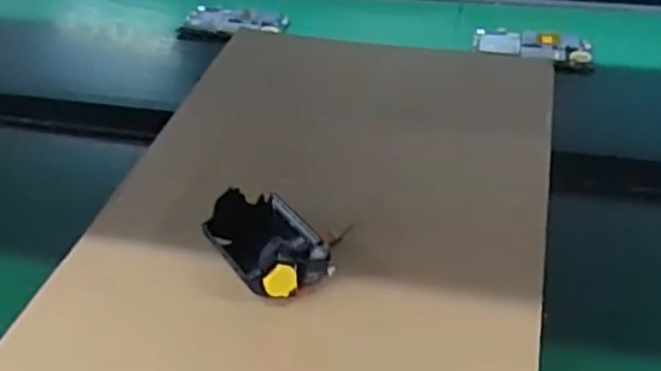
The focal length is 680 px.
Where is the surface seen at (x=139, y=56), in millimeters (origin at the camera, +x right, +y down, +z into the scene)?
(-216, -146, 760)

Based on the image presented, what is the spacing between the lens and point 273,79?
579 mm

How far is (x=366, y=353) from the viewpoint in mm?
385

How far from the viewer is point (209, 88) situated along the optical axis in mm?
562

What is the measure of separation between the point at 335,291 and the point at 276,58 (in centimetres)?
26.8

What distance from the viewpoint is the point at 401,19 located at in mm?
795

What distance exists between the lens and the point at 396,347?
1.272 feet

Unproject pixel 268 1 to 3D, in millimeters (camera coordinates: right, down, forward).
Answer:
(-74, -222, 814)

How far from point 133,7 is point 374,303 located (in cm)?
59.5

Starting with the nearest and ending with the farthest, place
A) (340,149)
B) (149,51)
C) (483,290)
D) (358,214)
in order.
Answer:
(483,290) < (358,214) < (340,149) < (149,51)

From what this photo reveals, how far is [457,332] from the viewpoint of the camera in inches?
15.39

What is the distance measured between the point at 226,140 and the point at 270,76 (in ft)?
0.305

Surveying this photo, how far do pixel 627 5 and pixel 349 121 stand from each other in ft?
1.502

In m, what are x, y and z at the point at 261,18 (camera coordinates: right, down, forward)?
(-0.081, -0.195, 0.792)

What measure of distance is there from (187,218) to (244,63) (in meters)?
0.195

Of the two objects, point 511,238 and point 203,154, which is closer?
point 511,238

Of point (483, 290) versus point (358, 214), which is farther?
point (358, 214)

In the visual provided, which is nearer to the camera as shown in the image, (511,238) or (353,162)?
(511,238)

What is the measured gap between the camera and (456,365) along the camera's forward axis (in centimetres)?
37.6

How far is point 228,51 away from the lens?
2.022 feet

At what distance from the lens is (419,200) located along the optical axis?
469mm

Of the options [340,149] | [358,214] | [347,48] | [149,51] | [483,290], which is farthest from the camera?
[149,51]

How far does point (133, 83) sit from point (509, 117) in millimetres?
397
